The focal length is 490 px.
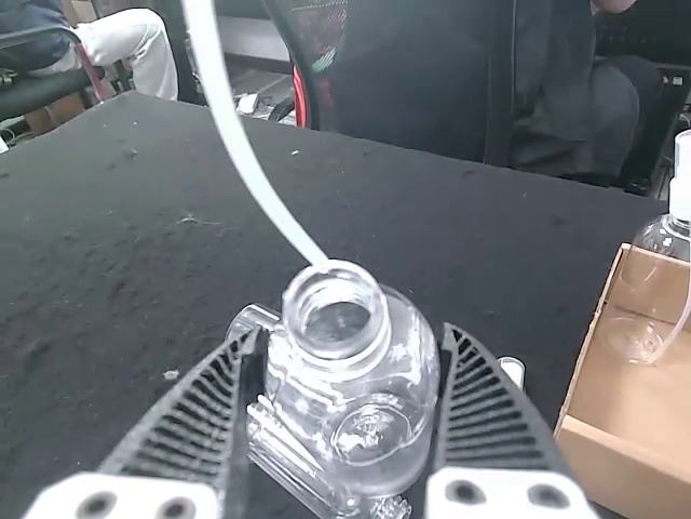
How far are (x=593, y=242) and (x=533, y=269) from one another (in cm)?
5.7

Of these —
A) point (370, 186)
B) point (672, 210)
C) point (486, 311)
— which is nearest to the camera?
point (672, 210)

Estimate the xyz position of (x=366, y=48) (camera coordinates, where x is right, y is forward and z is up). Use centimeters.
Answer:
(4.0, 71.4, 29.9)

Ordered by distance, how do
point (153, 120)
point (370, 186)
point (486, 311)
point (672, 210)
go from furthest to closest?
point (153, 120), point (370, 186), point (486, 311), point (672, 210)

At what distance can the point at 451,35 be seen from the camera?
66.1cm

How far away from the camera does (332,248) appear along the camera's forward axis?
399 mm

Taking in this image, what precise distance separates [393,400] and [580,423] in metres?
0.15

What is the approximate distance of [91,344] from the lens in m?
0.35

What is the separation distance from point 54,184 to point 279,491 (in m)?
0.42

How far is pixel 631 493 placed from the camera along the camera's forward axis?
22.3cm

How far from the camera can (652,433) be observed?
0.875 ft

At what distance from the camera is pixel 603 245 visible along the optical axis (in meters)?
0.37

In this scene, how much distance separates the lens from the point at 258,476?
26.7 centimetres

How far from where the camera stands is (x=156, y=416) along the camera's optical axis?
9.5 centimetres

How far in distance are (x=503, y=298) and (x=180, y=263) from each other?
253 mm

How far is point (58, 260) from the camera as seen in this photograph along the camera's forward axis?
0.42 m

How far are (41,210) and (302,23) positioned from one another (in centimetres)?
45.5

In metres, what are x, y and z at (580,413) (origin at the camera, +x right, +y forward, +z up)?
(0.136, 0.277, -0.090)

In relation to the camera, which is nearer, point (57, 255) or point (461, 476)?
point (461, 476)

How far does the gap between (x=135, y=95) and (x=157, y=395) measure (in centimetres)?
48.1

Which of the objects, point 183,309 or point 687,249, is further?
point 183,309

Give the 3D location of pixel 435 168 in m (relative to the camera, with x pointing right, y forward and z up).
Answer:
(0.092, 0.465, 0.082)

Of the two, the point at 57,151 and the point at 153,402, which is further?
the point at 57,151
